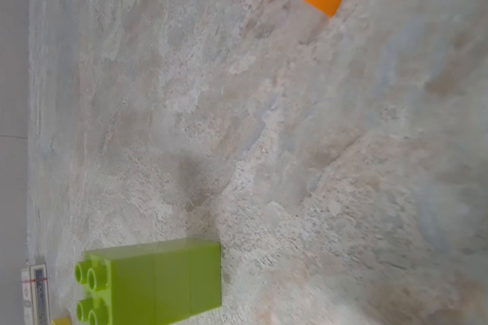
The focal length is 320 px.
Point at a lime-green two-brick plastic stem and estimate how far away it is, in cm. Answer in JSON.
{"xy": [149, 285], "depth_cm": 13.8}
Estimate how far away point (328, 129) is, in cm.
11.9
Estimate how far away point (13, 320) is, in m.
0.594
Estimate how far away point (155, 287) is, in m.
0.140
